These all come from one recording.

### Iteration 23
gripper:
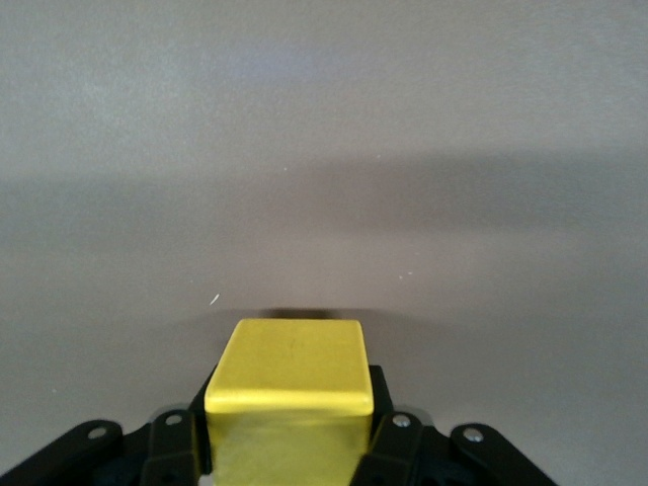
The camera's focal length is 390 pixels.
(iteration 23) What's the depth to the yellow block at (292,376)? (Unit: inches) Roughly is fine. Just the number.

5


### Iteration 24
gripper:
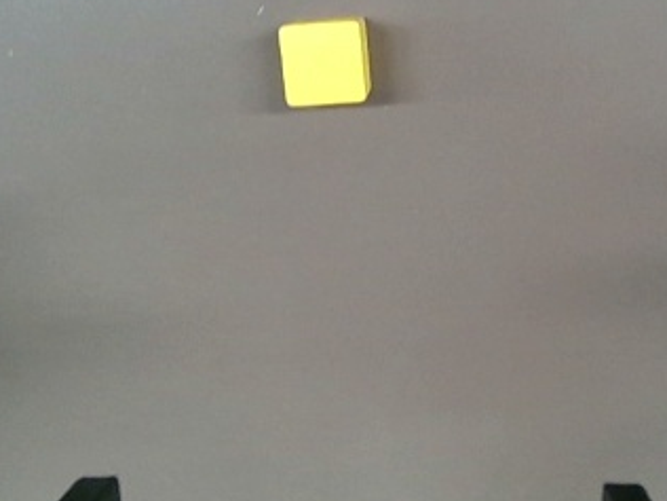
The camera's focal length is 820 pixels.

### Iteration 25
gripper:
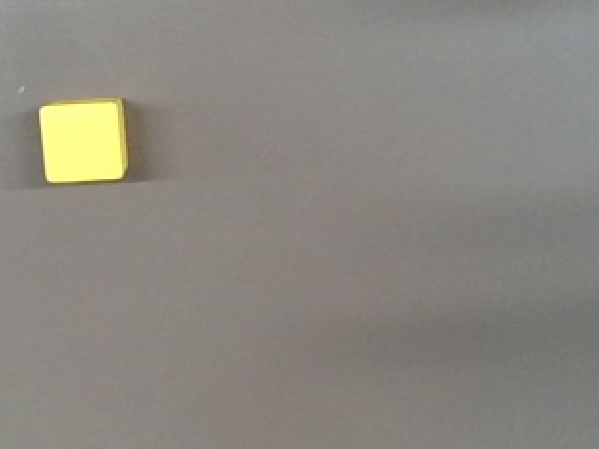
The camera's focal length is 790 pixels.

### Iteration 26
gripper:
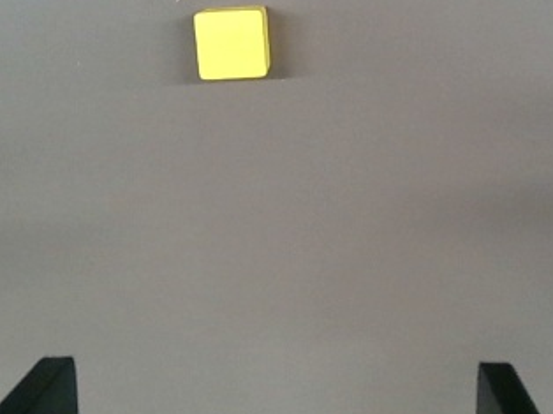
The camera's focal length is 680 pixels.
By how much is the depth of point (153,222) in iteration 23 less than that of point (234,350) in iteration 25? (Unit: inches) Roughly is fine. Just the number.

17

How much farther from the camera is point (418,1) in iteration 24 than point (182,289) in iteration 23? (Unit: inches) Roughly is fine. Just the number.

14

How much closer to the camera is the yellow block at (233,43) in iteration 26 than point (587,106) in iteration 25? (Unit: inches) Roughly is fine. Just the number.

4

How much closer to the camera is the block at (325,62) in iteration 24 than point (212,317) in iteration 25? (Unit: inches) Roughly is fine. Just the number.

3

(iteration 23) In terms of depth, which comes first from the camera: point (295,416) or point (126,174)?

point (295,416)

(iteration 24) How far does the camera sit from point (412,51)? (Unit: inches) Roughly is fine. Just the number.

21

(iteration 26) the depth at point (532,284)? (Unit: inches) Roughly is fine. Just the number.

24

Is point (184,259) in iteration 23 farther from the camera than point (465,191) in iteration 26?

no

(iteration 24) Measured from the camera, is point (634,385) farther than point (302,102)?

yes

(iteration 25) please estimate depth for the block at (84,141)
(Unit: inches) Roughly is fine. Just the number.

19

